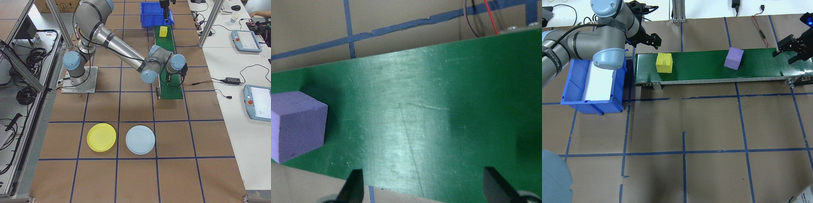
Tell me how far into the scene the purple block at (296, 127) sits, measured from the camera.
Options: 151 mm | 221 mm
221 mm
depth from camera for the surface at (307, 54)
Options: 231 mm | 540 mm | 353 mm | 151 mm
353 mm
If I'm looking through this camera, how far away is the surface at (273, 174)?
Options: 491 mm | 300 mm
491 mm
